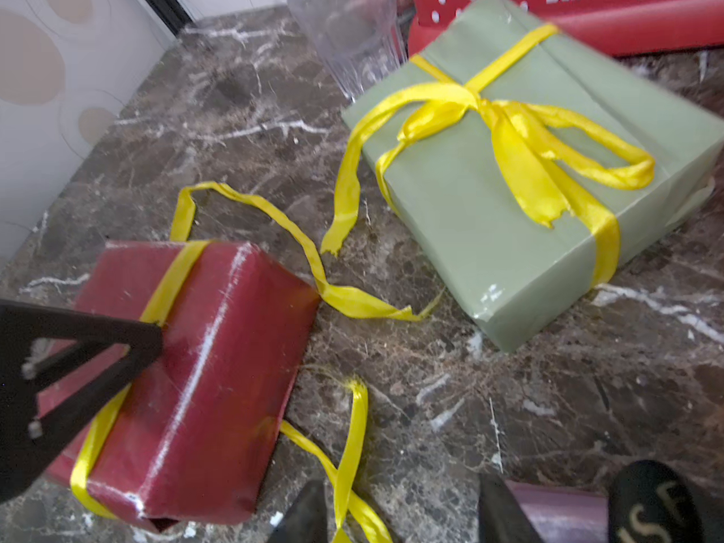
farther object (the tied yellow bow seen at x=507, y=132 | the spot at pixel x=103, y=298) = the spot at pixel x=103, y=298
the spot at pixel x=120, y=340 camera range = 19 cm
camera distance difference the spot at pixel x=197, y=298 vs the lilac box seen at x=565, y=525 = 12 cm
